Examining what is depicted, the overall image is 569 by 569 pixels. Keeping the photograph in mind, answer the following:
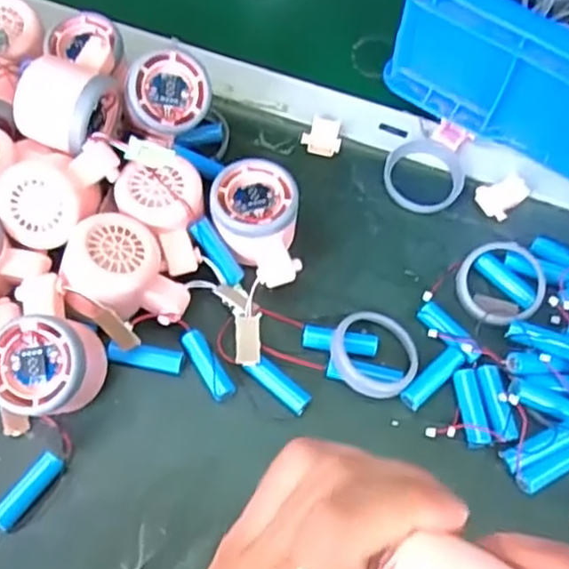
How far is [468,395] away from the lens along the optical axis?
45.0 cm

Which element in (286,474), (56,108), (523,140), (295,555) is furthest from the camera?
(523,140)

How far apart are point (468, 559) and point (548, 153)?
0.388m

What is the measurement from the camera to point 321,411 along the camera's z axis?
453mm

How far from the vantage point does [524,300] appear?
0.483m

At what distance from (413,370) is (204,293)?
0.149 meters

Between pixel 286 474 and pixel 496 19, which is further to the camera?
pixel 496 19

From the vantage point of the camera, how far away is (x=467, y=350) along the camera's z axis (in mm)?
459

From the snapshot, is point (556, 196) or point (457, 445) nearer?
point (457, 445)

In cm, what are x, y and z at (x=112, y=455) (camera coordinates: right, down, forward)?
(-10.7, 10.6, 42.8)

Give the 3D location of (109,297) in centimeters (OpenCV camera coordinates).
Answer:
(-10.8, 0.8, 42.4)

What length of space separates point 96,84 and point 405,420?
299 mm

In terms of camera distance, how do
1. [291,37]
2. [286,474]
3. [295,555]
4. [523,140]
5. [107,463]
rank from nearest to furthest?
[295,555] < [286,474] < [107,463] < [523,140] < [291,37]

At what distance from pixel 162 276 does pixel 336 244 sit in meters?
0.133

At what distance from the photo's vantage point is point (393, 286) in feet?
1.614

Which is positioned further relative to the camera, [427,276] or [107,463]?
[427,276]

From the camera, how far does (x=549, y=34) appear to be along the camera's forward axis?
45.0cm

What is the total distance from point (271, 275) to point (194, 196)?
74mm

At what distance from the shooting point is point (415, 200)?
1.717ft

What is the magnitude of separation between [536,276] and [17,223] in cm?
35.3

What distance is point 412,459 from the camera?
44.6 centimetres

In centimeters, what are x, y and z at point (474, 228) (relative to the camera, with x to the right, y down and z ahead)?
(14.0, -4.2, 51.5)

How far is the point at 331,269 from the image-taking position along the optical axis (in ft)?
1.626
